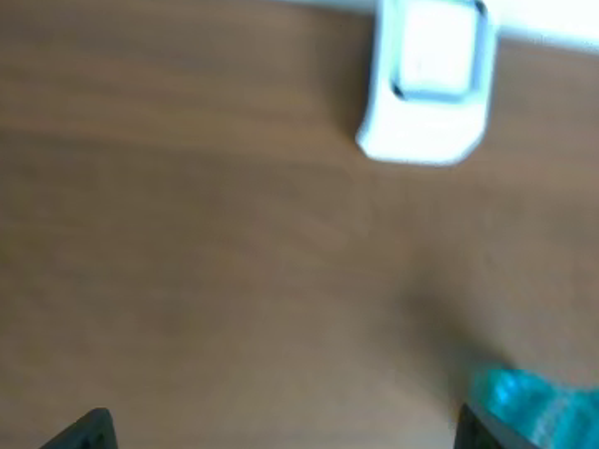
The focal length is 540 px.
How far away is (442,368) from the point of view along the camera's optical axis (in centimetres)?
45.3

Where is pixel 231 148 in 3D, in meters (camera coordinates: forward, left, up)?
(0.461, 0.058, 0.064)

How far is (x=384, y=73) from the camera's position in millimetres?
417

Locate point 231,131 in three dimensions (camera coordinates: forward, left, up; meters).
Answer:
(0.463, 0.058, 0.079)

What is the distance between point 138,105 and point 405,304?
28.2 cm

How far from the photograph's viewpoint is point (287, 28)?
491 mm

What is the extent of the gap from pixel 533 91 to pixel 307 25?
0.223 metres

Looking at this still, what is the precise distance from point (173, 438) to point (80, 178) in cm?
22.0

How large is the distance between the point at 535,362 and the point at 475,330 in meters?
0.061

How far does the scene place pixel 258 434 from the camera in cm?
41.8

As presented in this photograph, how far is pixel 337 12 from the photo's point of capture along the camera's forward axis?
19.79 inches

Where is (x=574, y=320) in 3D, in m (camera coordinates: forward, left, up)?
(0.481, -0.246, -0.086)

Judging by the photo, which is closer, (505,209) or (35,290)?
(35,290)

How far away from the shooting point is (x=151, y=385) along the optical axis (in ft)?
1.355

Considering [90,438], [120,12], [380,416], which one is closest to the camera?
[90,438]

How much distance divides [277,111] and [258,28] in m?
0.079

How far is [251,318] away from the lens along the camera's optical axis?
43.6 centimetres

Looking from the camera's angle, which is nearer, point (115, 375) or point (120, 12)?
point (115, 375)

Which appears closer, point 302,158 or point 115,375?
point 115,375

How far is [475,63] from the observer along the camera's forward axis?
0.428 metres

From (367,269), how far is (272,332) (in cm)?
9.6

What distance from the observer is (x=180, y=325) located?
42.5 cm

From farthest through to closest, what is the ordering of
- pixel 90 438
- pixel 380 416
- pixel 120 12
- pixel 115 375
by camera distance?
pixel 120 12 > pixel 380 416 > pixel 115 375 > pixel 90 438
